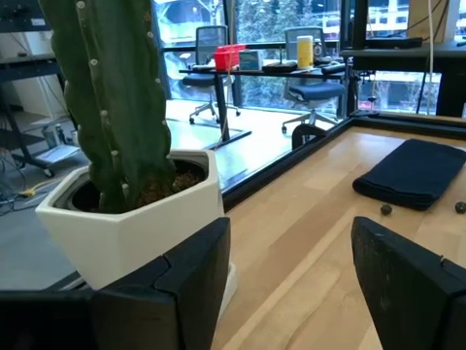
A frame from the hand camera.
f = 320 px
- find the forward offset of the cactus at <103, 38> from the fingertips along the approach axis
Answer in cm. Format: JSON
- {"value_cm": 11.7}
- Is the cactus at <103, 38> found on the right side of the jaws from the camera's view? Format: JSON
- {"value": false}
